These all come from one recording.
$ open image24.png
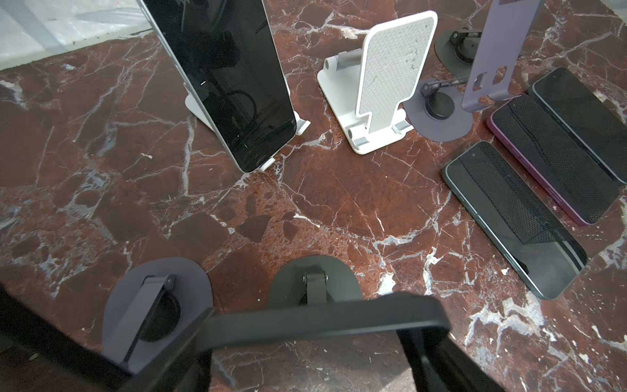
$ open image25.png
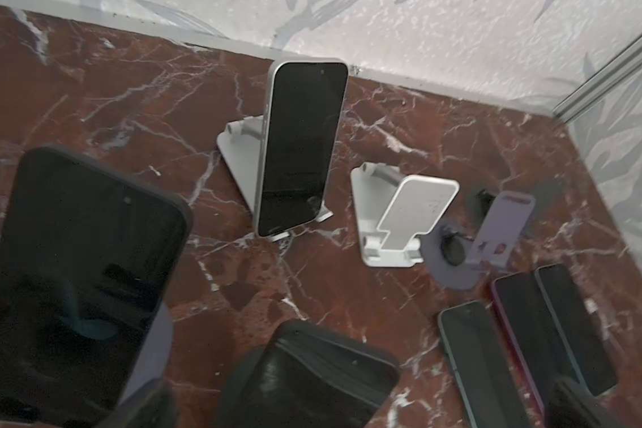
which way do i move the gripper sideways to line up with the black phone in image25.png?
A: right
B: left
A

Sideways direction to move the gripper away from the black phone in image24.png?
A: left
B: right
A

